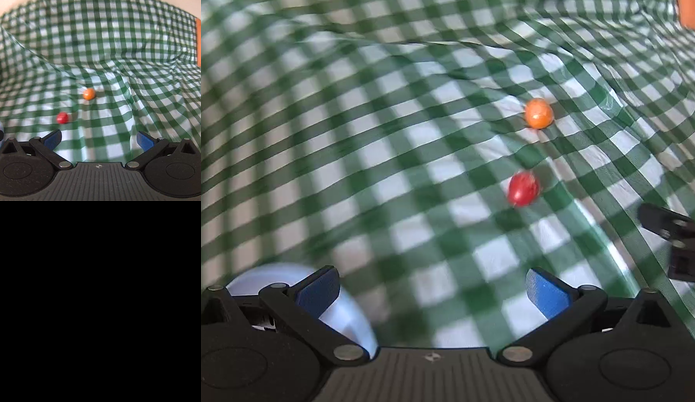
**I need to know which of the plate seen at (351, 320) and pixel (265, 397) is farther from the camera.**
the plate seen at (351, 320)

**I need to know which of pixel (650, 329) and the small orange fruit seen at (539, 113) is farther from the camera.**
the small orange fruit seen at (539, 113)

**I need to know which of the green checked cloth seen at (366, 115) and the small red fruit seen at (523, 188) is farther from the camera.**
the green checked cloth

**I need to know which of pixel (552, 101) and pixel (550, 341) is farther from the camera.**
pixel (552, 101)

